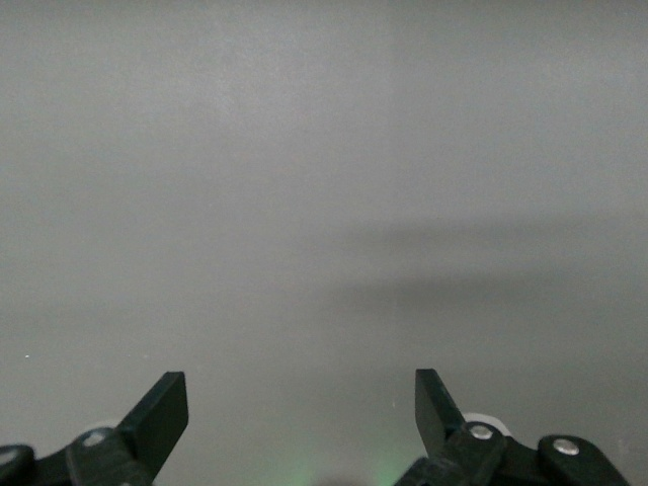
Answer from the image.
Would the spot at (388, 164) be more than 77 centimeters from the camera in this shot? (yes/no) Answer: No
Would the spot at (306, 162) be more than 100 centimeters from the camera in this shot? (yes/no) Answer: No
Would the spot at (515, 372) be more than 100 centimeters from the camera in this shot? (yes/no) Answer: No
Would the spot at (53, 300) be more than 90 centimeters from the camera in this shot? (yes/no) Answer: No
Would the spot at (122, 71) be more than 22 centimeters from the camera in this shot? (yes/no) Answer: Yes
